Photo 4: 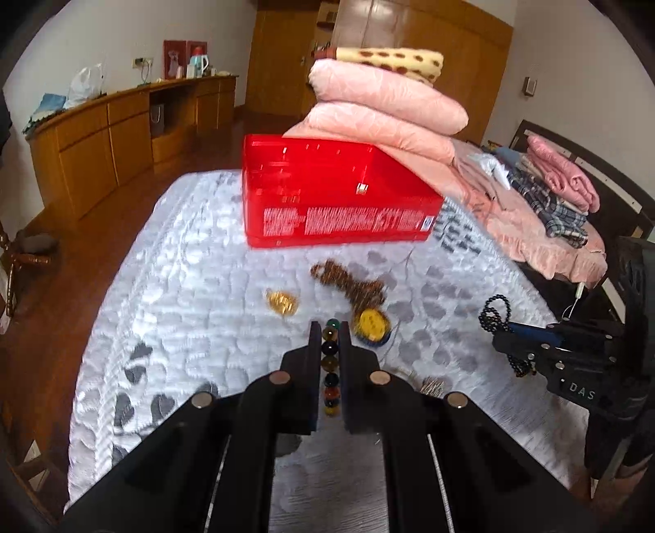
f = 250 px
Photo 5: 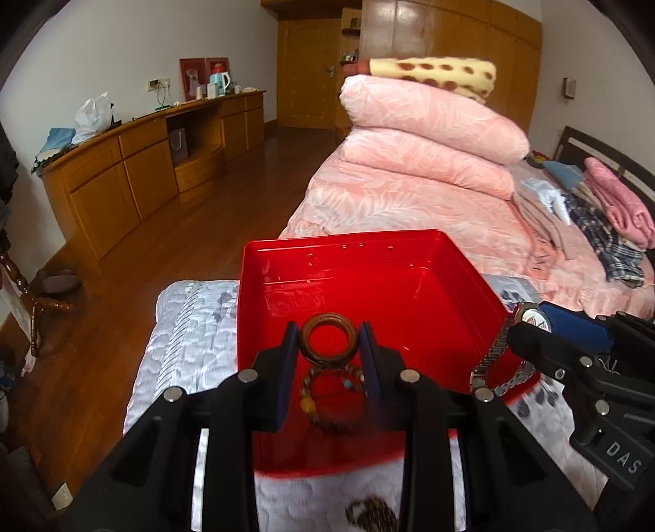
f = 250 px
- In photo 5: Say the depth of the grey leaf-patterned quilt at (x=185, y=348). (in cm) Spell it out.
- Twenty-three centimetres
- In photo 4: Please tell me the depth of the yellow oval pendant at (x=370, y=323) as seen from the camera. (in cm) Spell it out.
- Twenty-one centimetres
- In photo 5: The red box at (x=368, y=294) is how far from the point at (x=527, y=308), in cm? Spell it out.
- Twenty centimetres
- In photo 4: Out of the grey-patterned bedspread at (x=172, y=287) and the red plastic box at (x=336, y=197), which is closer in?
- The grey-patterned bedspread
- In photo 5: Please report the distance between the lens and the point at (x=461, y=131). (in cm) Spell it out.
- Sixty centimetres
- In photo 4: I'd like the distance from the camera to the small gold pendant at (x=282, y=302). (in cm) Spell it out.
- Twenty-one centimetres
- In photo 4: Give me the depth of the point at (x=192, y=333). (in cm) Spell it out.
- Eighteen centimetres
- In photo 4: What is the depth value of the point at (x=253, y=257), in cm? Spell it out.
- Twenty-five centimetres
